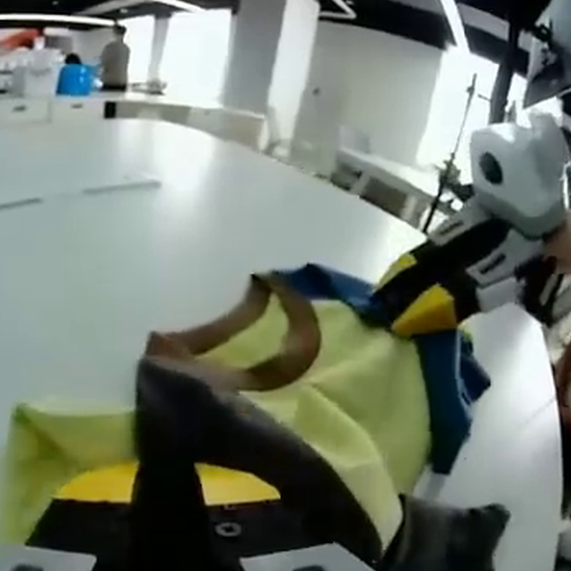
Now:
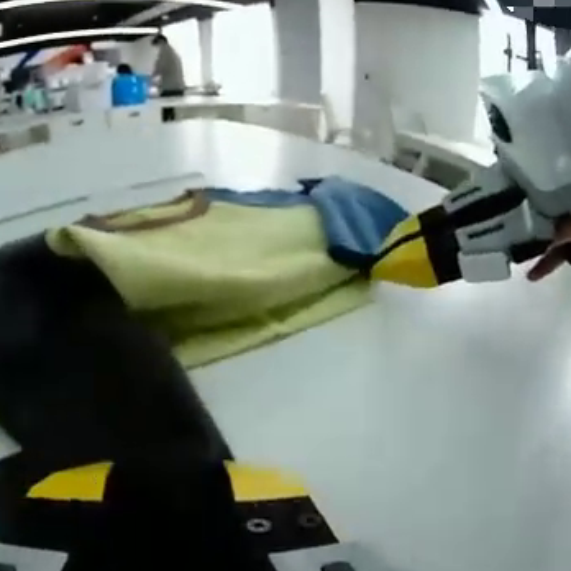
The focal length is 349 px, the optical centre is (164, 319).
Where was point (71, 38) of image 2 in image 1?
[26, 21]
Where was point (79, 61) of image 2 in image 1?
[29, 45]
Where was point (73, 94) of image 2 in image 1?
[18, 78]
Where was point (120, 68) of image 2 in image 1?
[70, 57]
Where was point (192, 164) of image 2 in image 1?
[147, 172]
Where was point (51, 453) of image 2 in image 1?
hidden
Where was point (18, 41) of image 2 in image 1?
out of view
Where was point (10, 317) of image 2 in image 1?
moved
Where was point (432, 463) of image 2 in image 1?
hidden
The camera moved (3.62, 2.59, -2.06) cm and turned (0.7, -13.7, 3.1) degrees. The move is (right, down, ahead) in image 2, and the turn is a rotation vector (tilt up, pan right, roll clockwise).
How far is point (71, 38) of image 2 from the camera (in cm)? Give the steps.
Match in image 1: (26, 21)
Lens distortion: too large to triangulate
Depth by eye ≈ 454.8 cm
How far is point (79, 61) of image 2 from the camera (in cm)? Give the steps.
Match in image 1: (29, 45)
Lens distortion: too large to triangulate
Depth by eye ≈ 474.7 cm
